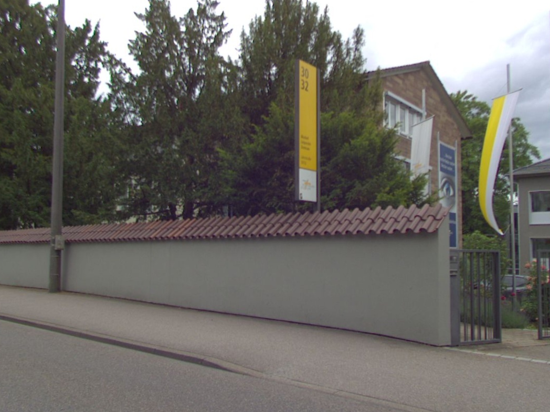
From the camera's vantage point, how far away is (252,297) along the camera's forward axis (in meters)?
10.3

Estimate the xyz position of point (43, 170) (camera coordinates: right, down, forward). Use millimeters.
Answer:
(-9198, -1372, 20475)

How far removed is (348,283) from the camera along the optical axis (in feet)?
29.4

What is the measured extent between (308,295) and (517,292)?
803 cm

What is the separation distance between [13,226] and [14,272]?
5.96 m

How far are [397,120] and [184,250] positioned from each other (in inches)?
208

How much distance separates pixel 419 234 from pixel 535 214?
124ft

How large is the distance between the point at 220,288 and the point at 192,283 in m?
0.84

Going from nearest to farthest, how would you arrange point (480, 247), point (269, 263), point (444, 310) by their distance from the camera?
point (444, 310) < point (480, 247) < point (269, 263)

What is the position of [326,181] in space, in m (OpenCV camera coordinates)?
(1.12, -0.52, 11.42)

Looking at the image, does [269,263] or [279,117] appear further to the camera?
[279,117]

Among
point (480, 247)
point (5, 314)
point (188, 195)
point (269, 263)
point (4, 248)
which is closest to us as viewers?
point (480, 247)

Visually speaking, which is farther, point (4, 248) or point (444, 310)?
point (4, 248)

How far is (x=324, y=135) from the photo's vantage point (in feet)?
36.7

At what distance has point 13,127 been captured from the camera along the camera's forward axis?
2298 centimetres

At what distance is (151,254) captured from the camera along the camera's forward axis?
12.5 meters

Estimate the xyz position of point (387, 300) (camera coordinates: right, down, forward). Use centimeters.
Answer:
(180, 149, 845)

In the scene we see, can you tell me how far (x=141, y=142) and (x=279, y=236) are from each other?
6.88m

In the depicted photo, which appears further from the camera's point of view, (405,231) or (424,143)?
(424,143)

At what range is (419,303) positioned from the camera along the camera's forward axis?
8105 millimetres

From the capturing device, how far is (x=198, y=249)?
1138 cm

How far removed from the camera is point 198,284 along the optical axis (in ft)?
37.1

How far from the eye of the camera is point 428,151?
16430 millimetres
